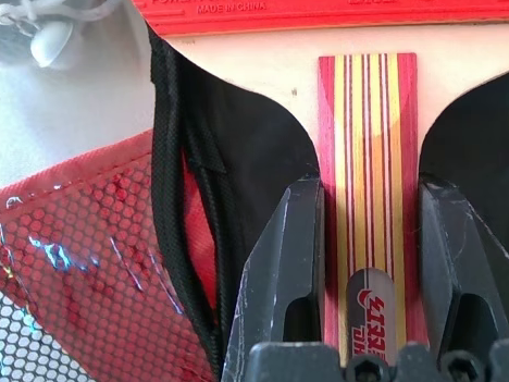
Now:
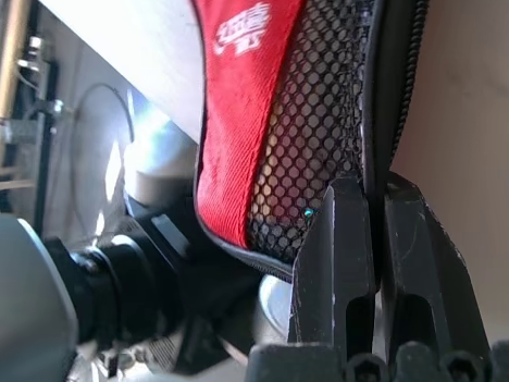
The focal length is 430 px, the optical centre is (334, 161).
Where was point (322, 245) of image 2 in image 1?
on the gripper
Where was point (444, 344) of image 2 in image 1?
on the gripper
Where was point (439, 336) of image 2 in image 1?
on the gripper
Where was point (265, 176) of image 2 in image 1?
out of view
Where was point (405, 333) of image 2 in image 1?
on the gripper
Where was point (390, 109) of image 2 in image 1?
moved
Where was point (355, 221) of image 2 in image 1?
on the gripper
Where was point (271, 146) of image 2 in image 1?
out of view
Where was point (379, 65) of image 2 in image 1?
moved
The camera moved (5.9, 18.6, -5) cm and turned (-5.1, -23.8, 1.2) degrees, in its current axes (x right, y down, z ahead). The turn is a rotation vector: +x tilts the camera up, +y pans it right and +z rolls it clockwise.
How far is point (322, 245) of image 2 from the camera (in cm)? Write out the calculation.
In image 1: it moves with the camera, so can't triangulate
Estimated depth ~ 10.1 cm
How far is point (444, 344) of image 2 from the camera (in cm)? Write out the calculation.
In image 1: it moves with the camera, so can't triangulate
Estimated depth ~ 7.4 cm
